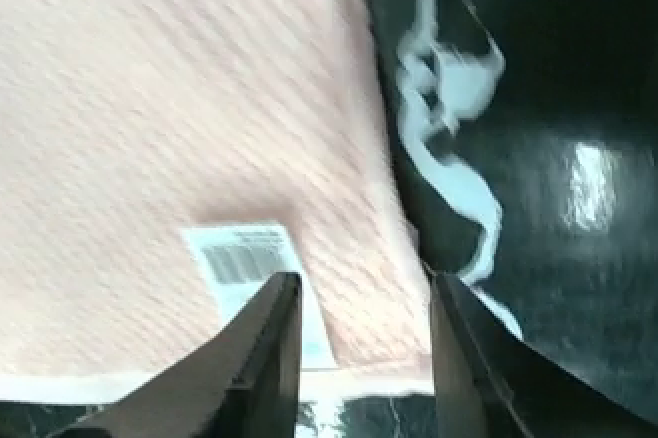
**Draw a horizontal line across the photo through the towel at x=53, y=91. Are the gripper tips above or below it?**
The gripper tips appear below the towel at x=53, y=91 in the photo.

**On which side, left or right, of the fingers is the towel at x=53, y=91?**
Left, as far as I can tell.

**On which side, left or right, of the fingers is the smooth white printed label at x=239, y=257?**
Left, as far as I can tell.

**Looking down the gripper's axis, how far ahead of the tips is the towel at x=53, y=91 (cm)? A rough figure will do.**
Approx. 8 centimetres.

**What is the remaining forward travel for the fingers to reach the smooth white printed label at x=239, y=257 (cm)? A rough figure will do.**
Approximately 5 centimetres.

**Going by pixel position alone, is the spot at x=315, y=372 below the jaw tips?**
Yes.

